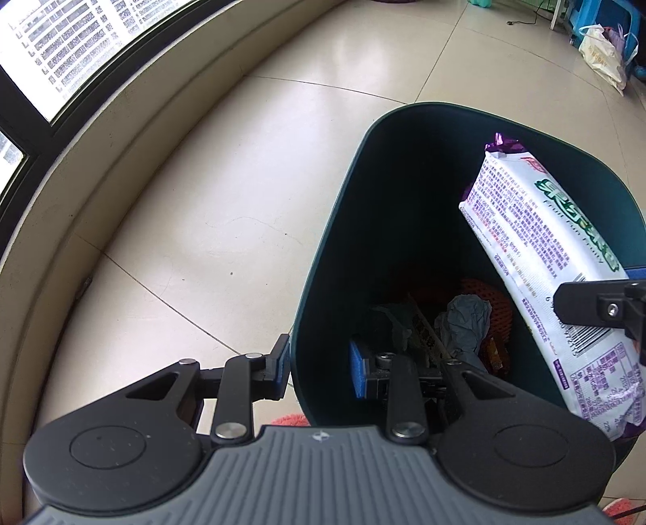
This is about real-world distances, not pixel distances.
Query: How far from the spot at pixel (211, 81) is the spot at pixel (520, 72)?
Result: 86 cm
Query: How far from the spot at pixel (443, 292) is the spot at pixel (133, 58)?
Result: 75 cm
Query: How far from the spot at pixel (272, 166) is the spot at pixel (70, 298)?
Result: 54 cm
Query: How far does the spot at pixel (520, 72) lie from the point of view of this shot?
Result: 60 cm
Query: Please tell me the depth of the spot at pixel (211, 81) as seen from the camera.
Result: 62 cm
Query: I want to know how far the spot at pixel (70, 298) is from the camera.
Result: 50 cm
